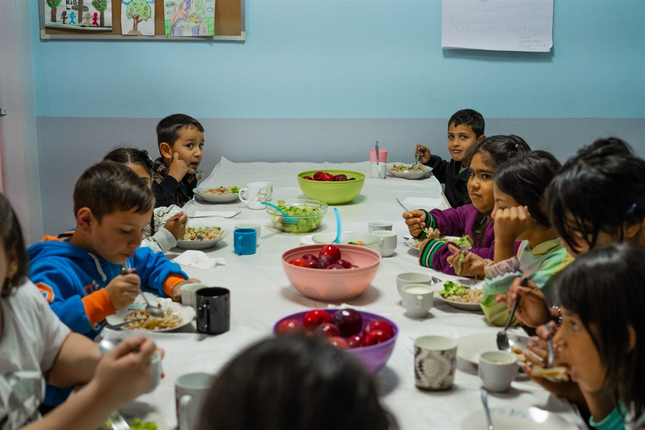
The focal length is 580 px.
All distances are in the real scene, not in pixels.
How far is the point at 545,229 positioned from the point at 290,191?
5.65ft

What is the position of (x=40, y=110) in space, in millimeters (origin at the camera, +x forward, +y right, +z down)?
(4156, -2007, -746)

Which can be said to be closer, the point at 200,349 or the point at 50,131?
the point at 200,349

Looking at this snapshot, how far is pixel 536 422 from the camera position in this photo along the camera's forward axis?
1.03 m

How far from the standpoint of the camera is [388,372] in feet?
4.05

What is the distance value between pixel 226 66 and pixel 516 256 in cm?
291

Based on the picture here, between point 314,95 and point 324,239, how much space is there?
2.22m

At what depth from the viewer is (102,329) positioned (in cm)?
141

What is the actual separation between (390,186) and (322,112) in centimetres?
111

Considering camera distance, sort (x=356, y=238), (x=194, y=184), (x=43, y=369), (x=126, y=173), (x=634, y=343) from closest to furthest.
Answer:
(x=634, y=343) < (x=43, y=369) < (x=126, y=173) < (x=356, y=238) < (x=194, y=184)

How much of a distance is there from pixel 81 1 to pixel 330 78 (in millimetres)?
1781

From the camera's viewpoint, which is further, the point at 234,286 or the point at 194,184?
the point at 194,184

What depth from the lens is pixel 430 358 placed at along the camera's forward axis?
1.14 metres

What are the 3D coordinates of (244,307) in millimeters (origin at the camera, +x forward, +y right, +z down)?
(1607, -216, 254)

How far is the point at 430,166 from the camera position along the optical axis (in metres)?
3.95

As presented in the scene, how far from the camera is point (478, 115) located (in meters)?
3.66

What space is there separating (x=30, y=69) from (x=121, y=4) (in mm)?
788

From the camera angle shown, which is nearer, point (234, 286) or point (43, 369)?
point (43, 369)

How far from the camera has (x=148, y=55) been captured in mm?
4090

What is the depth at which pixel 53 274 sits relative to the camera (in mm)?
1386

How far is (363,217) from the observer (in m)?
2.65

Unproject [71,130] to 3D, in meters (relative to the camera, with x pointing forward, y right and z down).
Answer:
(4.19, -1.80, -0.60)

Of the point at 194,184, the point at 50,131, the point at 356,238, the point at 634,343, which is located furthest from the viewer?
the point at 50,131
